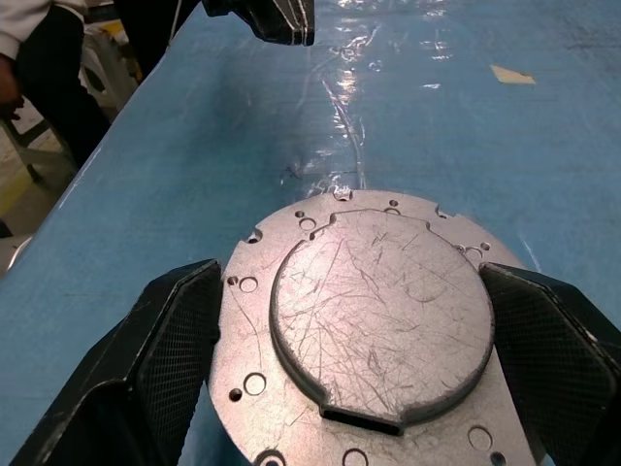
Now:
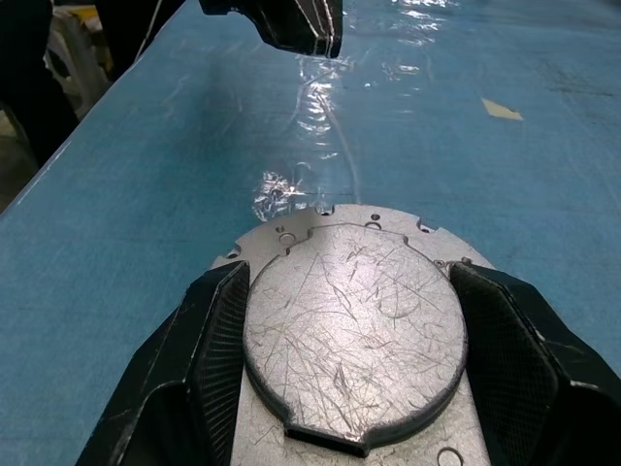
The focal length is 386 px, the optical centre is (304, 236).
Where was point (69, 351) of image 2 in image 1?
[106, 328]
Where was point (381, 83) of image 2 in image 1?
[387, 62]
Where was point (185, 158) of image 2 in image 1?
[201, 154]
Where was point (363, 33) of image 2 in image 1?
[370, 13]
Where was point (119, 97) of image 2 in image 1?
[140, 104]
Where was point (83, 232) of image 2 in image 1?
[114, 227]
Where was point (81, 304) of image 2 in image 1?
[114, 288]
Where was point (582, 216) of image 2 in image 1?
[592, 175]
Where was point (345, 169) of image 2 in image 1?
[350, 150]
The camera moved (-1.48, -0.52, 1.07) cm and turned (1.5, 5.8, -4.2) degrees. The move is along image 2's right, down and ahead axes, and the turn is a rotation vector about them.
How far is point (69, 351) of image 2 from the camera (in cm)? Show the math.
In image 1: (106, 328)
Lens distortion: small
Without the rotation = (106, 328) rotated by (-1.5, -5.8, 4.2) degrees = (45, 327)
Disparity in x = 45 - 69 = -24 px
Pixels from centre = 45 - 304 = -259 px
Depth = (focal length * move right - pixels from centre * move ahead) / disparity = (386 * (-1.48) - (-259) * 1.07) / (-24) = (-571.28 - (-277.13)) / (-24) = -294.15 / (-24) = 12.3 cm
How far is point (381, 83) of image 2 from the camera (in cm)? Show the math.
In image 1: (387, 62)
Lens distortion: small
Without the rotation = (387, 62) rotated by (-1.5, -5.8, 4.2) degrees = (358, 82)
Disparity in x = 358 - 381 = -23 px
Pixels from centre = 358 - 304 = 54 px
Depth = (focal length * move right - pixels from centre * move ahead) / disparity = (386 * (-1.48) - 54 * 1.07) / (-23) = (-571.28 - 57.78) / (-23) = -629.06 / (-23) = 27.4 cm
